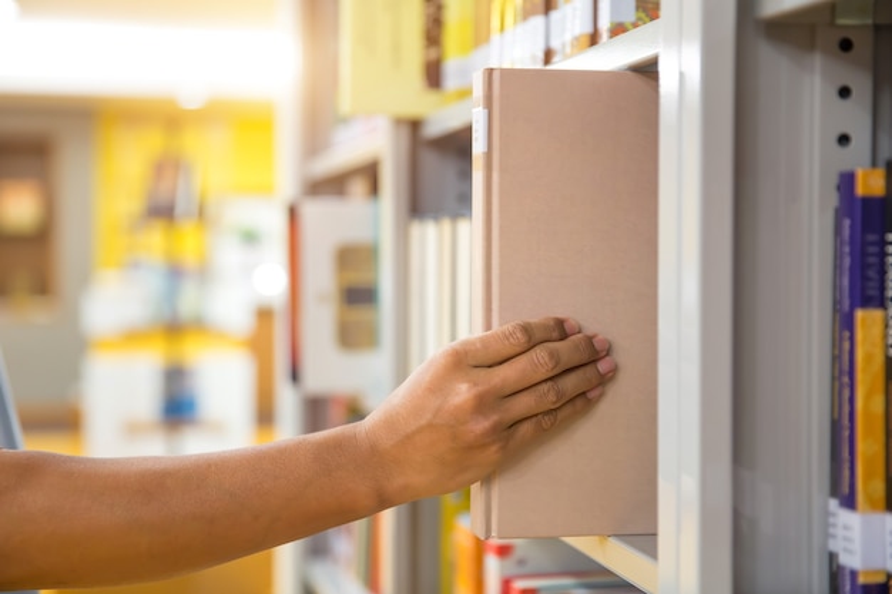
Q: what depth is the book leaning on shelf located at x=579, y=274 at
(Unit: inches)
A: I'd estimate 46.4in.
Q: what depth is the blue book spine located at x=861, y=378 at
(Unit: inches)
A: I'd estimate 41.0in.
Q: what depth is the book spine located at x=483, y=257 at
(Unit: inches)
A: I'd estimate 46.1in.
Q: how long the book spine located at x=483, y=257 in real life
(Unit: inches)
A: I'd guess 12.2in.
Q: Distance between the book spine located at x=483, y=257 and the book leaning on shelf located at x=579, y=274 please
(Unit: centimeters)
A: My estimate is 6.5cm.
